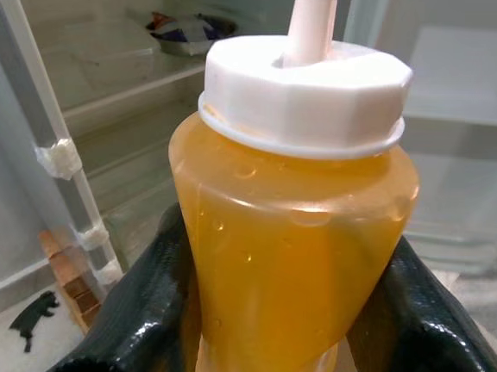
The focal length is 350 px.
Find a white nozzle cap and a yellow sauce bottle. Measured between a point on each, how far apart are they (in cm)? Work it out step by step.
White nozzle cap: pixel (335, 108), depth ≈ 5.4 cm
Yellow sauce bottle: pixel (311, 235), depth ≈ 5.5 cm
Difference across the image ≈ 2.0 cm
Depth difference = 5.5 − 5.4 = 0.1 cm
Straight-line distance = √(difference across the image² + depth difference²) = √(2.0² + 0.1²) = 2.0 cm
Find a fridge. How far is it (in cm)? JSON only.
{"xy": [85, 112], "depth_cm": 47.4}
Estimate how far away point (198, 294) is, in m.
0.069
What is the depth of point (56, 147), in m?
0.373
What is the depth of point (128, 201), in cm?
61.9
